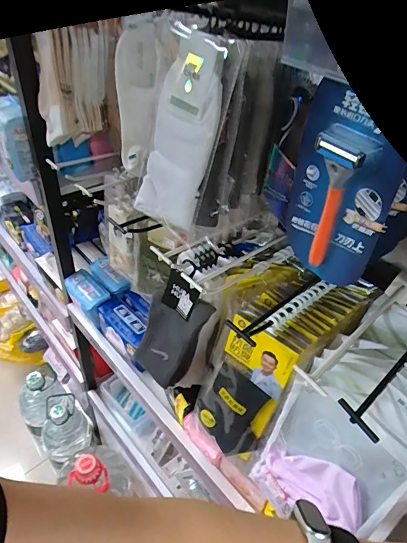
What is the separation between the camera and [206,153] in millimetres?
407

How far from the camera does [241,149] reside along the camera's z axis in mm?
425

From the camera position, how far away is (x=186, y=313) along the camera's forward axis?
556mm

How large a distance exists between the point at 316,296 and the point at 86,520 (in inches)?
14.49

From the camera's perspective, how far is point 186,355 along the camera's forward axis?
0.588 meters

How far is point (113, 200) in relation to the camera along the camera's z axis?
65.3 centimetres

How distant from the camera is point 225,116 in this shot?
1.274 ft

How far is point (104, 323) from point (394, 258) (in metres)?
0.581

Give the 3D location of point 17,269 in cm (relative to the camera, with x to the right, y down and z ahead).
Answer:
(-74.9, -0.7, 153.4)

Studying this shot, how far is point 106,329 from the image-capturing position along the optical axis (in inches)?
31.90

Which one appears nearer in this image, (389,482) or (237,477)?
(389,482)

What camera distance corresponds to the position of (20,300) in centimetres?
158.5

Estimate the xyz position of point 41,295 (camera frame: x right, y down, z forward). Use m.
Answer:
(-0.575, 0.085, 1.350)

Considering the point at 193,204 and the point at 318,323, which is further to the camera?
the point at 318,323

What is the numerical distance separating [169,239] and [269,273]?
0.168 meters

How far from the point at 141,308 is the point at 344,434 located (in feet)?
1.709

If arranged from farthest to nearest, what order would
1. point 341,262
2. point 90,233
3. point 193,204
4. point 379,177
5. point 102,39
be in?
1. point 90,233
2. point 102,39
3. point 193,204
4. point 341,262
5. point 379,177

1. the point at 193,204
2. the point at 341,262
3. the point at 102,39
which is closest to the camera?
the point at 341,262

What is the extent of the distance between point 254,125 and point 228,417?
39.4 cm

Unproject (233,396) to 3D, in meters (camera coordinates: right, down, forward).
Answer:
(0.041, 0.171, 0.523)

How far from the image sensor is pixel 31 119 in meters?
0.548

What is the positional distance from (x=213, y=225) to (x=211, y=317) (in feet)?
0.542

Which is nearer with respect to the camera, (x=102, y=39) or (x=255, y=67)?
(x=255, y=67)
